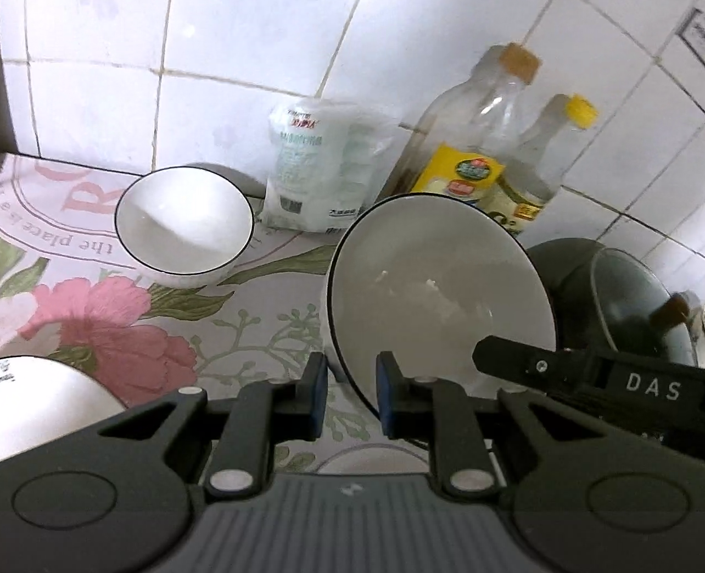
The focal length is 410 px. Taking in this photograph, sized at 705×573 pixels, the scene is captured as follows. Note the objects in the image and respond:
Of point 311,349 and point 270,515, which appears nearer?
point 270,515

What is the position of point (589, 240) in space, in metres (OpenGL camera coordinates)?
(0.360, 0.066, -0.546)

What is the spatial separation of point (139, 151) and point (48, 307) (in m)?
0.190

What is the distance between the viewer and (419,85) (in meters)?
0.344

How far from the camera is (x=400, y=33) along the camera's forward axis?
0.979ft

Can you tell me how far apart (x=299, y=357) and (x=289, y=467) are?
98mm

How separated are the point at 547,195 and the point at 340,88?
0.237 meters

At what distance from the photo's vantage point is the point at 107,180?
14.72 inches

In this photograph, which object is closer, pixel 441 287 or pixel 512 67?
pixel 441 287

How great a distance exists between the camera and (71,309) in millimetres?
293

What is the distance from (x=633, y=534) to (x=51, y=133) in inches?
20.12

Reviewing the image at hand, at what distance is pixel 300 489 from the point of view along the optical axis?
0.061 metres

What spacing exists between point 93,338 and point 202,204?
158mm

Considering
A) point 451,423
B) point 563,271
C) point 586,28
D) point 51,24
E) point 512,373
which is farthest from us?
point 563,271

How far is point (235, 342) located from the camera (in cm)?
34.0

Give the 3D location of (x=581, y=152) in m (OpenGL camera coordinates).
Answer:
(0.270, 0.154, -0.411)

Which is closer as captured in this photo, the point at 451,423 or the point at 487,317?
the point at 451,423

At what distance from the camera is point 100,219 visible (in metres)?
0.348

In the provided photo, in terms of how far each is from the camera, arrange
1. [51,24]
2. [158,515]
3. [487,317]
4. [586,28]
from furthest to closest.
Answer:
[586,28] → [51,24] → [487,317] → [158,515]

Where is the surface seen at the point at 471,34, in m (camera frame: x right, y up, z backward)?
(0.105, 0.217, -0.298)

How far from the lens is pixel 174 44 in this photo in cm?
28.6

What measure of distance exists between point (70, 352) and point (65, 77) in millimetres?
260

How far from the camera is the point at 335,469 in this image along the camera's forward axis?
0.309 meters
